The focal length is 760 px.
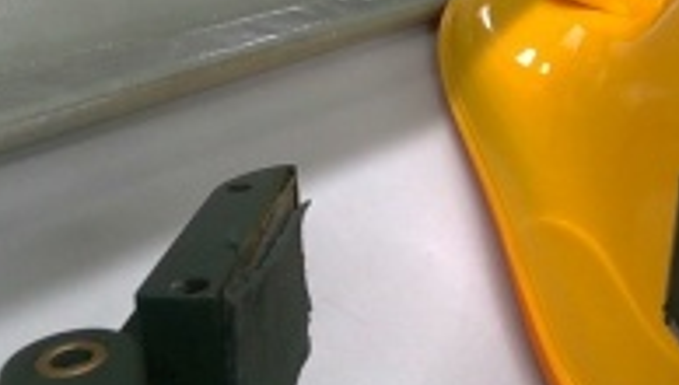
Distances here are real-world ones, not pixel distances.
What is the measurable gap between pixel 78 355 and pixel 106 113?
16.3 cm

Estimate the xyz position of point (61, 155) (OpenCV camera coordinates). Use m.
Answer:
(-0.075, -0.010, 0.222)

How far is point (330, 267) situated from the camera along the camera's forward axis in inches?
8.80

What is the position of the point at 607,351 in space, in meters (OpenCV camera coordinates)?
(0.077, 0.046, 0.210)

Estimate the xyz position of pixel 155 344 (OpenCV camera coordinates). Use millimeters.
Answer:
(-19, 16, 80)

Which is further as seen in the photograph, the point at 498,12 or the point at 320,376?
the point at 498,12

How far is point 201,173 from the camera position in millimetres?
231

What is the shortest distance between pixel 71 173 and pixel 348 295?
0.271 feet

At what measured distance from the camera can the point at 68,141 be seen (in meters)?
0.226

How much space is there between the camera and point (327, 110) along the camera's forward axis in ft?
0.859

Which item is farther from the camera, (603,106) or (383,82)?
(383,82)

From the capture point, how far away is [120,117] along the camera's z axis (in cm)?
23.6

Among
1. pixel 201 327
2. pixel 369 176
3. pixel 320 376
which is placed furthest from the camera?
pixel 369 176

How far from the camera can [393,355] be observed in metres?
0.211

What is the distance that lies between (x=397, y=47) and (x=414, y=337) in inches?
4.84

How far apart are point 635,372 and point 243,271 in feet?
0.522

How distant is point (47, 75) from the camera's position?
0.235 m

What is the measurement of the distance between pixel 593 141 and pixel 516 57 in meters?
0.043

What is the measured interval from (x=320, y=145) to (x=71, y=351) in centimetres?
17.6

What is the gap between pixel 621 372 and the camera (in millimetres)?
206

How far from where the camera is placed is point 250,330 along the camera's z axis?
85mm

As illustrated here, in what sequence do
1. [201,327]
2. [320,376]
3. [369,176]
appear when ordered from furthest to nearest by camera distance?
1. [369,176]
2. [320,376]
3. [201,327]
